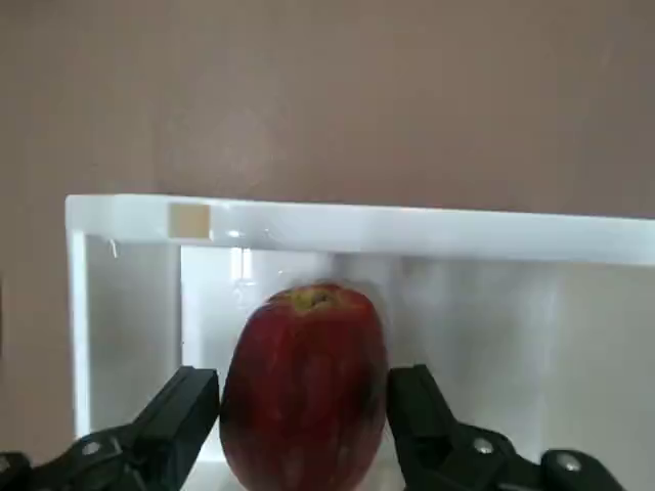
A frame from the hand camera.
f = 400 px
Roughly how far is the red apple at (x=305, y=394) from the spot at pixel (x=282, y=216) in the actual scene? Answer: Straight-line distance, the red apple at (x=305, y=394) to the spot at pixel (x=282, y=216): 2.5 inches.
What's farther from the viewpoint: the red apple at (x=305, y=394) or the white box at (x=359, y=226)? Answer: Checking the red apple at (x=305, y=394) against the white box at (x=359, y=226), the farther from the camera turns out to be the red apple.
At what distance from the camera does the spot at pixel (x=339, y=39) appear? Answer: The spot at pixel (x=339, y=39) is at a depth of 7.6 inches.
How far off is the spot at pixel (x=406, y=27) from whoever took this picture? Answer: From the viewpoint of this photo, the spot at pixel (x=406, y=27) is 7.6 inches away.
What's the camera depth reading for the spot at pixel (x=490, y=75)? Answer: From the lens, the spot at pixel (x=490, y=75) is about 7.7 inches away.
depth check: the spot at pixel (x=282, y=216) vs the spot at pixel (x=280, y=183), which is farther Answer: Of the pair the spot at pixel (x=282, y=216) and the spot at pixel (x=280, y=183), the one farther out is the spot at pixel (x=280, y=183).
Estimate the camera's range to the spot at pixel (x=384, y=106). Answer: The spot at pixel (x=384, y=106) has a depth from the camera of 7.7 inches.
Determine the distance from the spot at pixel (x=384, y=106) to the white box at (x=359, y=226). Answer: Straight-line distance, the spot at pixel (x=384, y=106) to the white box at (x=359, y=226): 4.9 inches.
